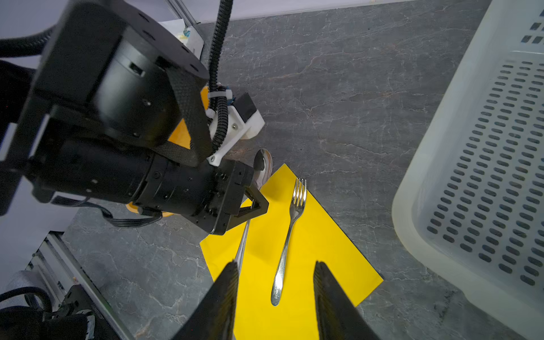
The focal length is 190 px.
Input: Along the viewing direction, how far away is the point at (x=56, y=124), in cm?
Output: 10.7 centimeters
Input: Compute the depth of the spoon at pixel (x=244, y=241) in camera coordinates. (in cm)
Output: 29.0 centimeters
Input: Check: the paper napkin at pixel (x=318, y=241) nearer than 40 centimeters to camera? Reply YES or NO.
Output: YES
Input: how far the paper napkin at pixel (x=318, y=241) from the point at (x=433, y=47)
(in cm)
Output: 34.6 centimeters
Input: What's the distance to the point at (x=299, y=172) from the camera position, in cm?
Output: 31.6 centimeters
